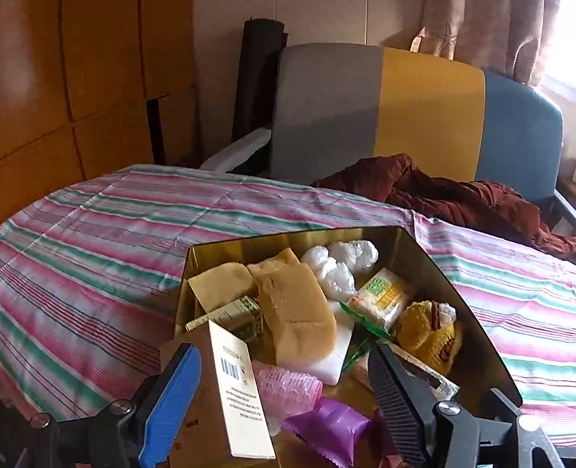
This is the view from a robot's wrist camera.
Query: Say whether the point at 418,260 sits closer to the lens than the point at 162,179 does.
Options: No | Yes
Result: Yes
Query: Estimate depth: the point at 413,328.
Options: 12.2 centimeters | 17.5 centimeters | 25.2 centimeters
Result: 25.2 centimeters
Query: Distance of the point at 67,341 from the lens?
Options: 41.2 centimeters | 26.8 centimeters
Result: 26.8 centimeters
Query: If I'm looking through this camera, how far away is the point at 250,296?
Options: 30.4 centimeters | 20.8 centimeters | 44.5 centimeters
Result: 30.4 centimeters
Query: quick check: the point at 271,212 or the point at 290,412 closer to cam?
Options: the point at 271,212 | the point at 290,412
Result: the point at 290,412
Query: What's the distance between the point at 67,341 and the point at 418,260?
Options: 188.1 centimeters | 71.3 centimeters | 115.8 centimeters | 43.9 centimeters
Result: 43.9 centimeters
